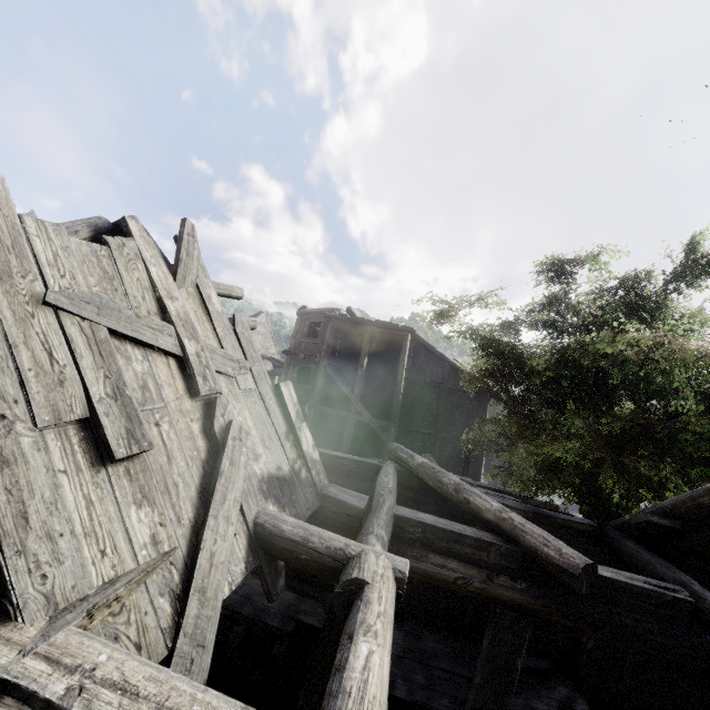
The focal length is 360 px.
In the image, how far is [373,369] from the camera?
22453 millimetres

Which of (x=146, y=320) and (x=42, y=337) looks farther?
(x=146, y=320)

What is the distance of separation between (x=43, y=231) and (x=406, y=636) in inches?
348

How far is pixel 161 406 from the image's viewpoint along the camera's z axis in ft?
12.3

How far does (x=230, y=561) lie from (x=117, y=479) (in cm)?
142

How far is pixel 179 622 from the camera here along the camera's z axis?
2.94m

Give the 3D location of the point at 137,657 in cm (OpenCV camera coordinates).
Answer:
(-131, 182, 213)

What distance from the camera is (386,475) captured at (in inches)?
272

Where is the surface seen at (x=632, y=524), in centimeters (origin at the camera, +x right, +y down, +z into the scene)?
(524, 319, 669)

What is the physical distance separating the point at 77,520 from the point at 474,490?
570cm

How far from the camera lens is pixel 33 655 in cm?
202

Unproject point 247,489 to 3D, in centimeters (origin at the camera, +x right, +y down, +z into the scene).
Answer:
(-127, 159, 420)

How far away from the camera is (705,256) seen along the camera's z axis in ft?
33.7

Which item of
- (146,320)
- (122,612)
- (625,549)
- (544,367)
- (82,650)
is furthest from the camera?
(544,367)

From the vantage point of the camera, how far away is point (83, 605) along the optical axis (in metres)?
2.42

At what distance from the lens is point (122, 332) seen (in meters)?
3.65

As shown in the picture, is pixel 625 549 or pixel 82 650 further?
pixel 625 549

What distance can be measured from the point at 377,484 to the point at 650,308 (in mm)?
10062

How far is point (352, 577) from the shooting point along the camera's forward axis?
3355 mm

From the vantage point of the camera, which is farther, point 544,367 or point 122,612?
point 544,367

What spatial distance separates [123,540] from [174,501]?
21.8 inches

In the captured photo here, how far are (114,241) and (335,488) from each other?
182 inches

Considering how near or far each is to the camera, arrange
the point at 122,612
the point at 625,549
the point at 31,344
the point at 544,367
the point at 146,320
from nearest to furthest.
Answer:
the point at 122,612 < the point at 31,344 < the point at 146,320 < the point at 625,549 < the point at 544,367
